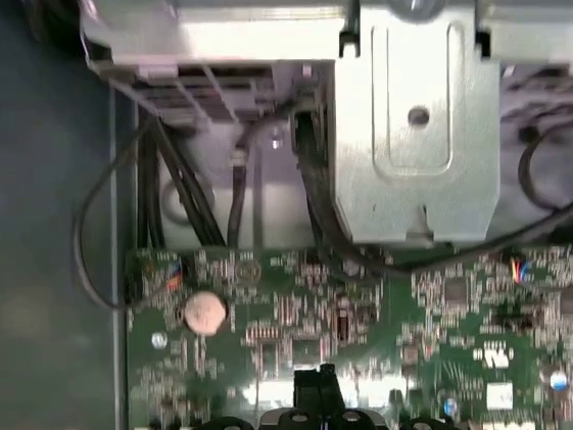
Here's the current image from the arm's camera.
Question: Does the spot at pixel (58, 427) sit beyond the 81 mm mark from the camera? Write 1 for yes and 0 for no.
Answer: 1

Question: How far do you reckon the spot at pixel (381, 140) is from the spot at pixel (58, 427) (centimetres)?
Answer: 14.9 cm

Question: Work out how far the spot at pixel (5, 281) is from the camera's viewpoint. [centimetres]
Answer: 11.9 cm

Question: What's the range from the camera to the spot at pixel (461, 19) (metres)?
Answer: 0.116 m

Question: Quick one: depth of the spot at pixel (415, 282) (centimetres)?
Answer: 19.8 cm

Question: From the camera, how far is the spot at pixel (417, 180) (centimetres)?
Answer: 11.6 cm

